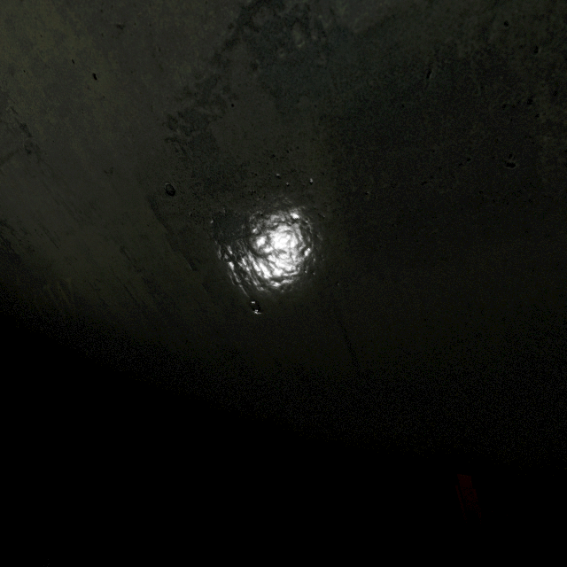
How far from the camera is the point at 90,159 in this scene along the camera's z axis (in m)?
0.98

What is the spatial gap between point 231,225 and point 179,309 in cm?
56

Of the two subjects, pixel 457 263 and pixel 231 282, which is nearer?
pixel 457 263

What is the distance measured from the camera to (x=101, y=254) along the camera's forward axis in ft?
4.17

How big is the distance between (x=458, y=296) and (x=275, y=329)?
2.04 feet

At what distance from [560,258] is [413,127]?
0.43 m

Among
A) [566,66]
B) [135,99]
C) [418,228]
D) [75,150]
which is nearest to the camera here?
[566,66]

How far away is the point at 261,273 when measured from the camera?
97cm

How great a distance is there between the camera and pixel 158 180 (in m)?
0.92

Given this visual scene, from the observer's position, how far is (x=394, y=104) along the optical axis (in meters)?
0.58

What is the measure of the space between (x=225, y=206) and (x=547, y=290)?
86 cm

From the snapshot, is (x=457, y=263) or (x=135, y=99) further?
(x=135, y=99)

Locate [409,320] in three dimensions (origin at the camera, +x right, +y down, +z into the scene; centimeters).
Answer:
(38, 11, 84)

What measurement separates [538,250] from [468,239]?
14 centimetres

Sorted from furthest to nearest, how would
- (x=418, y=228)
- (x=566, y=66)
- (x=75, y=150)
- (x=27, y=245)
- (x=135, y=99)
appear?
(x=27, y=245) > (x=75, y=150) > (x=135, y=99) > (x=418, y=228) > (x=566, y=66)

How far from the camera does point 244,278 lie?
1.01 m

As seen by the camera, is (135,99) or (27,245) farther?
(27,245)

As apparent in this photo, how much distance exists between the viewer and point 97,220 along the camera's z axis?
1149mm

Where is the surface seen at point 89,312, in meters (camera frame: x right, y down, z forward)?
(-1.11, 0.17, 1.63)

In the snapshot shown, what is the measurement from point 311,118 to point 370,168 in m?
0.18

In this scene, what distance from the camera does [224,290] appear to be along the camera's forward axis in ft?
3.57

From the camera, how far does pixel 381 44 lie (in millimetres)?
538

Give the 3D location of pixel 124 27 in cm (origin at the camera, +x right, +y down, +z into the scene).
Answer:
(-39, -63, 70)
